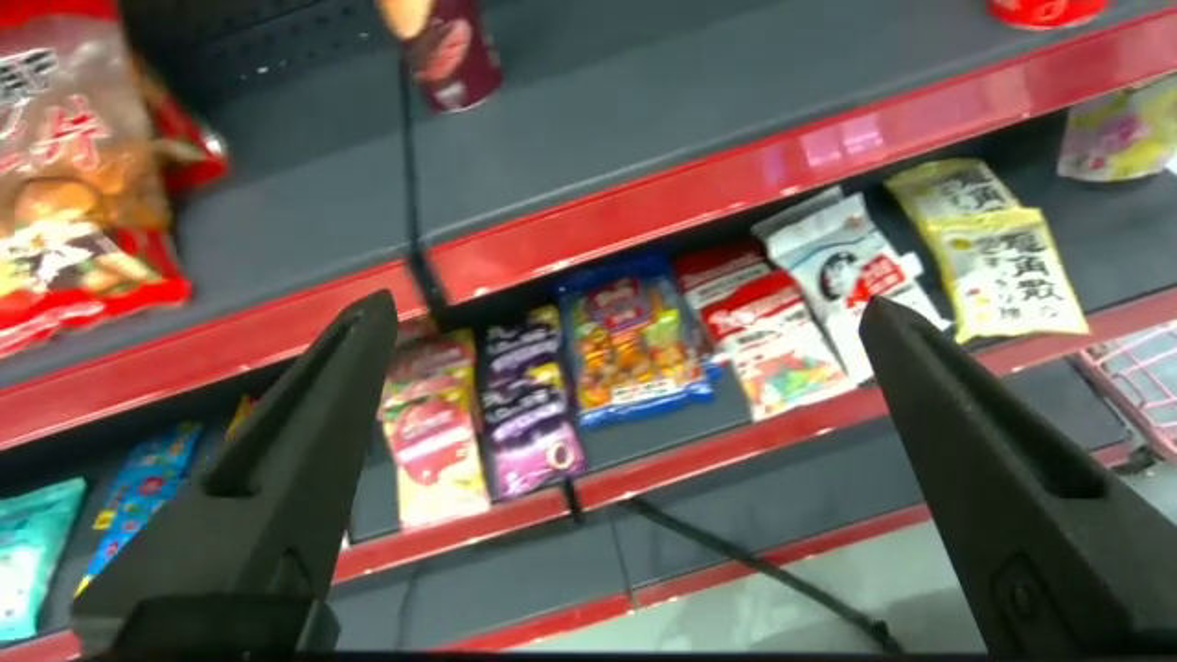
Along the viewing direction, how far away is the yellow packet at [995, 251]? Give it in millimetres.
754 millimeters.
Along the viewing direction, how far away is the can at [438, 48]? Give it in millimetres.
438 millimeters.
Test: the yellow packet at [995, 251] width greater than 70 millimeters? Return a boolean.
True
